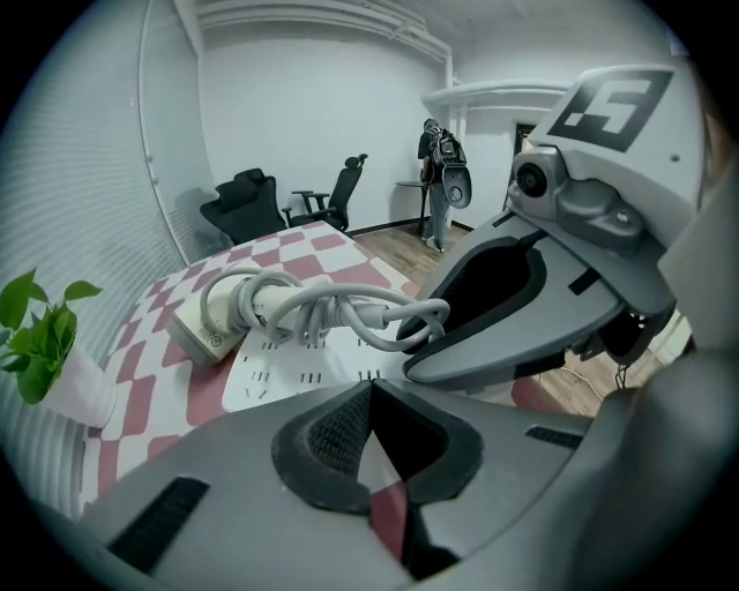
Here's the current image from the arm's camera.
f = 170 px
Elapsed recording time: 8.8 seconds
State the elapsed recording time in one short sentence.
The elapsed recording time is 8.8 seconds.

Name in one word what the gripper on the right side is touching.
Cord

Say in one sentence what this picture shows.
Two grey grippers are over a table with a bundled white cord and a potted plant, while a person with a backpack stands near the far wall.

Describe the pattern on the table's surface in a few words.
Red and white checks

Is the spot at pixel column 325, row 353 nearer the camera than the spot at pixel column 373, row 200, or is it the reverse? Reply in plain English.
The spot at pixel column 325, row 353 is in front.

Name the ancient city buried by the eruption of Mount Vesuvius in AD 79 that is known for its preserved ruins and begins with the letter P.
Pompeii

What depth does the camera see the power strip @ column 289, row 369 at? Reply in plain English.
Maybe 11.7 cm.

